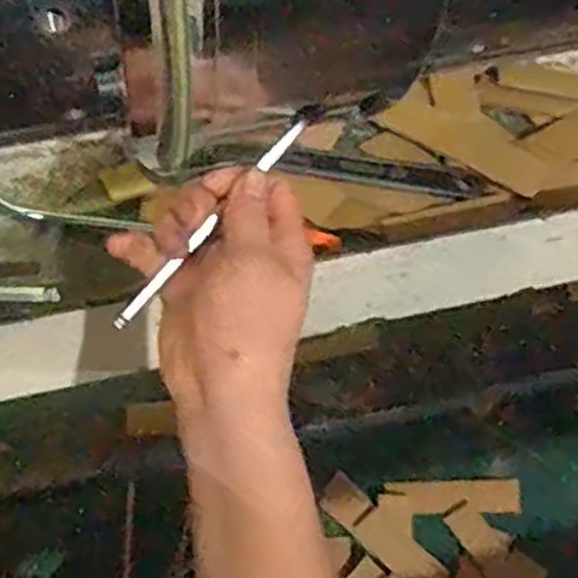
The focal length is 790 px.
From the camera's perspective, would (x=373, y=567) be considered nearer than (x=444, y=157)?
No

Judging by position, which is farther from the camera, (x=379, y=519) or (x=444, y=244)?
(x=379, y=519)

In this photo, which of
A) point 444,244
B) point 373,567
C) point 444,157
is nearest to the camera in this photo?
point 444,244

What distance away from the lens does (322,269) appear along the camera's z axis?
1.923 ft

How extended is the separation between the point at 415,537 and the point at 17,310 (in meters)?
0.56

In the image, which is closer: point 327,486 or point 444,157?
point 444,157

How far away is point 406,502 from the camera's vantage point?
94.0 cm

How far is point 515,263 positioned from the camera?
2.178ft

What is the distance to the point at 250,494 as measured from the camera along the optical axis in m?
0.34

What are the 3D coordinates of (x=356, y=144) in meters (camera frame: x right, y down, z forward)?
(0.058, -0.128, 0.694)

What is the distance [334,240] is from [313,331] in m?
0.08

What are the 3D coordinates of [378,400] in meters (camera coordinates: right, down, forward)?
(0.103, 0.130, 0.970)

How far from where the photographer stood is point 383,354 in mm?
996

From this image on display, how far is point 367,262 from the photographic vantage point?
597 millimetres

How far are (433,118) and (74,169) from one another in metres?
0.33

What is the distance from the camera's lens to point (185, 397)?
1.146ft

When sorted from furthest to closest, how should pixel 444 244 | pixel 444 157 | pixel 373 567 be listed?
pixel 373 567 → pixel 444 157 → pixel 444 244

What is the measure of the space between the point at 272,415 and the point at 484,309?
716mm

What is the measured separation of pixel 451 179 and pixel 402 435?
1.292ft

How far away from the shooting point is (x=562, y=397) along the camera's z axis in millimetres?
997

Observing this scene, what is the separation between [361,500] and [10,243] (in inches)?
20.20

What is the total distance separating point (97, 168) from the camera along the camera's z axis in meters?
0.67

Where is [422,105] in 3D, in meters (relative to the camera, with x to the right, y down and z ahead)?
(0.121, -0.170, 0.731)
